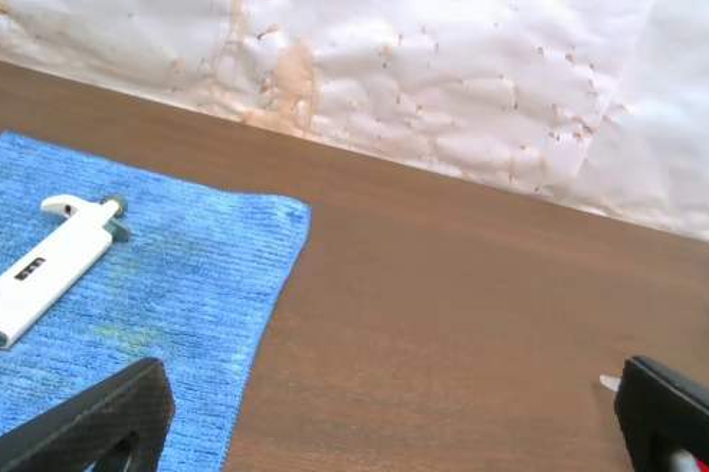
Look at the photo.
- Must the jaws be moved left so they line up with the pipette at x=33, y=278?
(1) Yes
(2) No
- 1
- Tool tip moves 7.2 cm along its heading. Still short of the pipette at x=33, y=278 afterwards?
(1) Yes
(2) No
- 1
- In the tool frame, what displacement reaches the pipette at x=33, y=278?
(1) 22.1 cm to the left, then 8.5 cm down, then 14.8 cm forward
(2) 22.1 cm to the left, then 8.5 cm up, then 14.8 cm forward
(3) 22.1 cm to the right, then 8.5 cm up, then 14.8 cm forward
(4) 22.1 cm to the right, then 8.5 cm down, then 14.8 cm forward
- 1
